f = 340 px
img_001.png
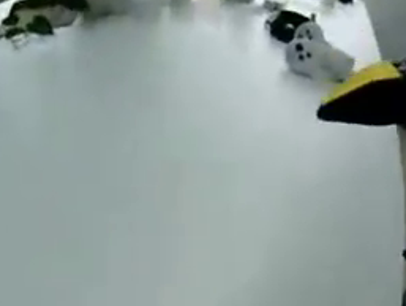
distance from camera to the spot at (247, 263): 269 mm
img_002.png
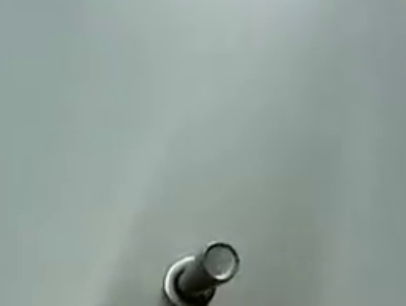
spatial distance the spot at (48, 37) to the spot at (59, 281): 144 mm
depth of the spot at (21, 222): 127 mm
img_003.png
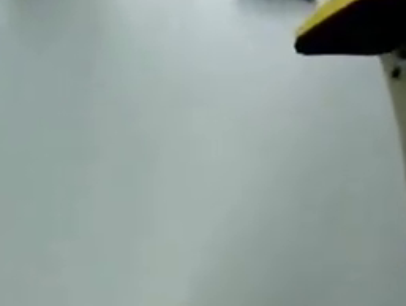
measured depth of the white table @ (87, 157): 263 mm
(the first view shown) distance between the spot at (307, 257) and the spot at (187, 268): 110 mm
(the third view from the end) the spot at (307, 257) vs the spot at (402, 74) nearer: the spot at (402, 74)
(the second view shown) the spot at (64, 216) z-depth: 132 mm
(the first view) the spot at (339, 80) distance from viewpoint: 557 mm
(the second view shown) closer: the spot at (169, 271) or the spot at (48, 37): the spot at (169, 271)
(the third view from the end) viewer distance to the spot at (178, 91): 465 mm
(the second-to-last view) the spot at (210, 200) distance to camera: 145 mm
